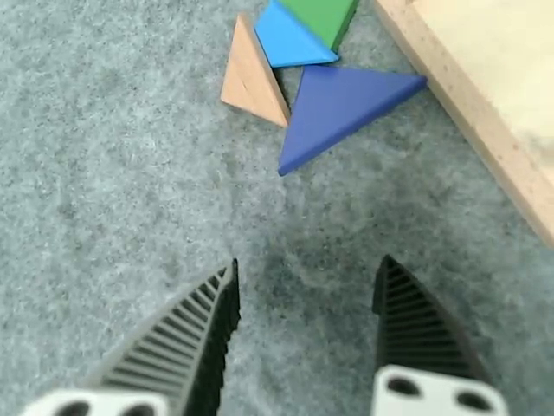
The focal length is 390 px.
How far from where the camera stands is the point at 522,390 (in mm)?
111

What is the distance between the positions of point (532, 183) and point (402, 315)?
0.059m

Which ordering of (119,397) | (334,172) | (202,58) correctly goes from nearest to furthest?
(119,397), (334,172), (202,58)

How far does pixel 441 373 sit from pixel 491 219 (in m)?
0.064

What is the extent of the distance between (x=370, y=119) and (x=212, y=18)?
0.083 meters

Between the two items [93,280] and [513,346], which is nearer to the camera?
[513,346]

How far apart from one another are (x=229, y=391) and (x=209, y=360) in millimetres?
48

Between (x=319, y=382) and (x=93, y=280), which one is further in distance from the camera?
(x=93, y=280)

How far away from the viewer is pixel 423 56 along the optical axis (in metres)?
0.135

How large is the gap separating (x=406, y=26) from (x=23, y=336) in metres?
0.184

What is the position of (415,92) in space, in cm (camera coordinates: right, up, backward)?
(5.0, 3.8, -13.5)

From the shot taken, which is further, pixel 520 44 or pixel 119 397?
pixel 520 44

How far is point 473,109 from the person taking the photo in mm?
125

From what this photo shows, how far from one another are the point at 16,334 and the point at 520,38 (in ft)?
0.702

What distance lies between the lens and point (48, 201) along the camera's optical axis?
16.5cm

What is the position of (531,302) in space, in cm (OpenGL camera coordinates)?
(7.6, -2.8, -11.5)

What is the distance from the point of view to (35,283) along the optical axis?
6.19 inches

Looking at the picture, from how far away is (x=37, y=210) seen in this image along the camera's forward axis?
0.165 m

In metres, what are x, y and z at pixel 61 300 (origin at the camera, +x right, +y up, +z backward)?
(-0.080, -0.037, -0.153)

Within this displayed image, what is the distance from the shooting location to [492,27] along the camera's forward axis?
134mm

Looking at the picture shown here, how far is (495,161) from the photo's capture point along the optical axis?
0.121m

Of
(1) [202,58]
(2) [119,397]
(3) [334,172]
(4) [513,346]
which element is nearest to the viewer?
(2) [119,397]

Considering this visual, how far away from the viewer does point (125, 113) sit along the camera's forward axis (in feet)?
0.547
